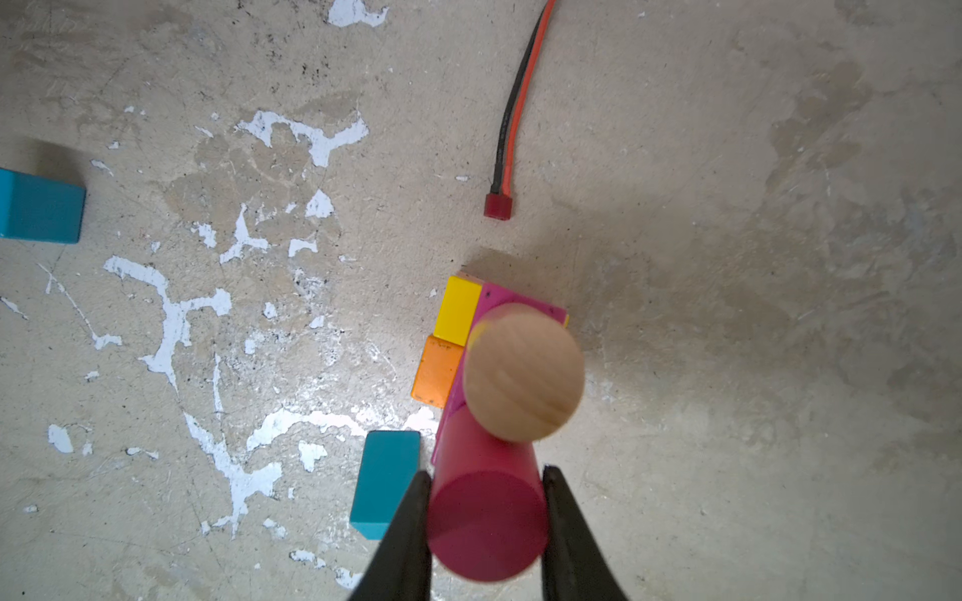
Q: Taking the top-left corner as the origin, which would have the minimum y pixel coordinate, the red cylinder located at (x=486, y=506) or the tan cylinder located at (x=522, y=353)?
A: the tan cylinder
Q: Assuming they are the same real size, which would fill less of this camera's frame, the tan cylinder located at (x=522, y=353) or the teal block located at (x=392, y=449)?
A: the teal block
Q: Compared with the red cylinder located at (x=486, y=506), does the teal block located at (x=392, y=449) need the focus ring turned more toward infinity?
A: yes
